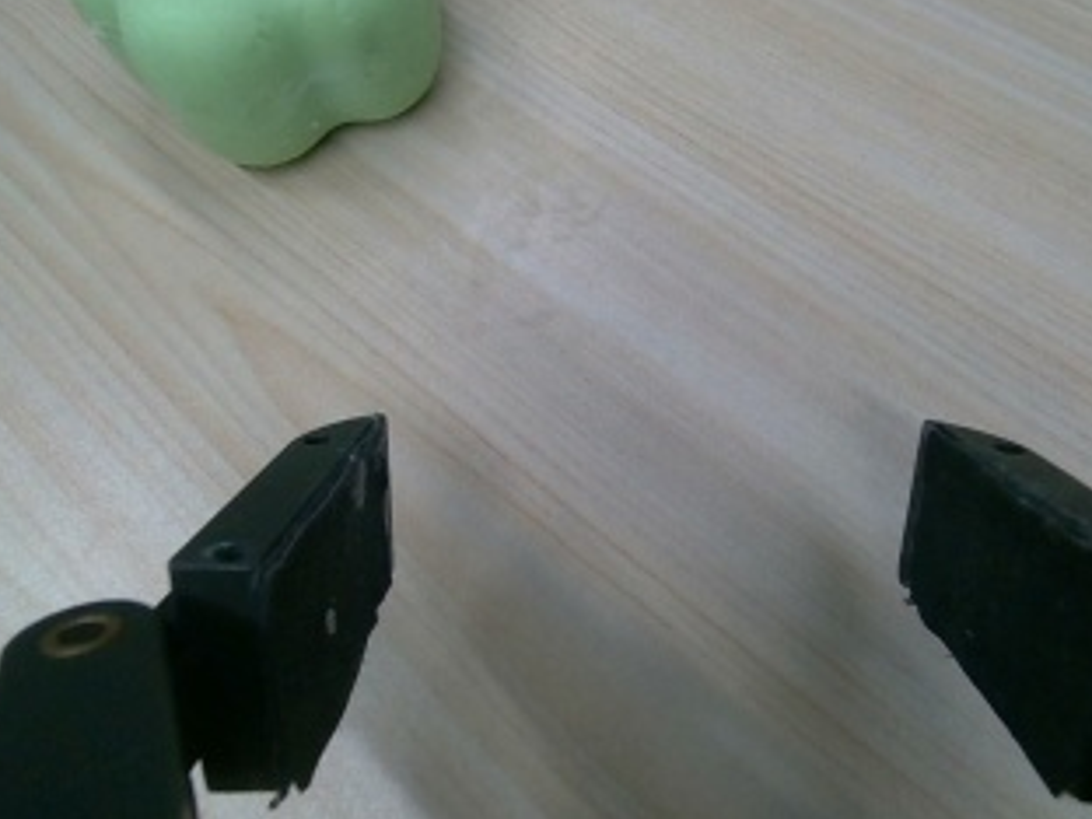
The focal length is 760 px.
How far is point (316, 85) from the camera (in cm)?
13.3
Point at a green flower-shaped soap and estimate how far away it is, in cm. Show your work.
Location: (271, 64)
Opposite edges: (134, 75), (432, 75)
Size in the image = 432 - 134 = 298 px
True size ~ 5.0 cm
Depth = focal length * true size / size in the image = 760 * 5.0 / 298 = 12.8 cm
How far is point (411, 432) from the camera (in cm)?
12.8
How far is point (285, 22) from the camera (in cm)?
12.1
